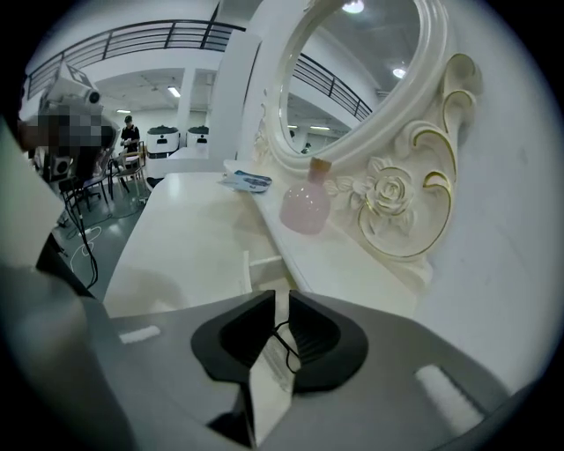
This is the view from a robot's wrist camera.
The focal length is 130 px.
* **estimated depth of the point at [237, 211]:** 380 millimeters
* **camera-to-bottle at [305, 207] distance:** 186 millimeters
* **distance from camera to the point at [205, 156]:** 1056 millimeters
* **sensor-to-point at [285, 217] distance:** 208 millimeters
